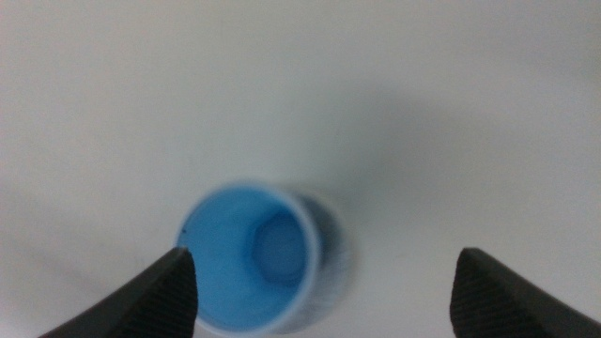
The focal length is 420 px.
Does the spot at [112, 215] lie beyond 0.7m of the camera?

no

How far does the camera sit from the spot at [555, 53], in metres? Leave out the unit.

0.25

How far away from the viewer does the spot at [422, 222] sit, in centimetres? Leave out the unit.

26

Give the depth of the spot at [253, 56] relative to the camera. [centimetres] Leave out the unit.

30

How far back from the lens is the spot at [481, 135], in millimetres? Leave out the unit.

257

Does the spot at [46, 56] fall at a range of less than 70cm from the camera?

yes

